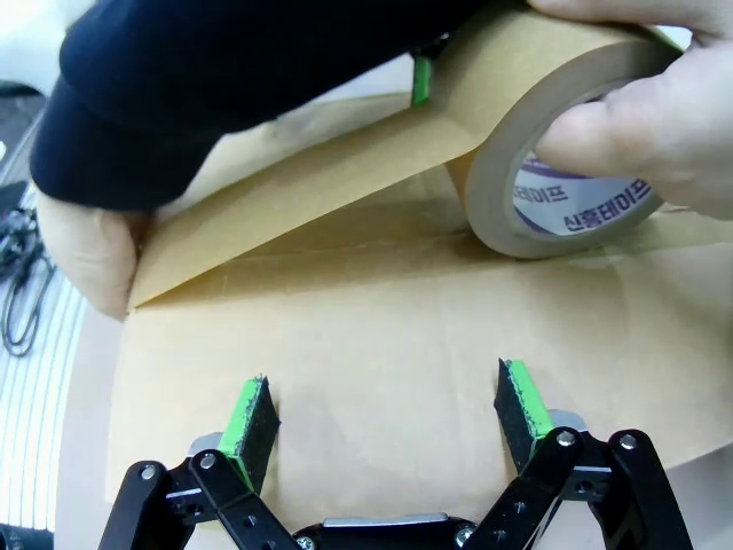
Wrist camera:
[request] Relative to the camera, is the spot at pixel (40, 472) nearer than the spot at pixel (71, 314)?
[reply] yes
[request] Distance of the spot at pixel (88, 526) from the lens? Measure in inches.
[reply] 8.7
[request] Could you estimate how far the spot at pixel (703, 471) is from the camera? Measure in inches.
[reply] 7.5
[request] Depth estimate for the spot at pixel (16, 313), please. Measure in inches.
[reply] 20.3
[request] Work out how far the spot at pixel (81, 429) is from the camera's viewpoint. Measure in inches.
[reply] 10.5
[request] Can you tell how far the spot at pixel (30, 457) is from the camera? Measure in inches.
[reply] 15.4
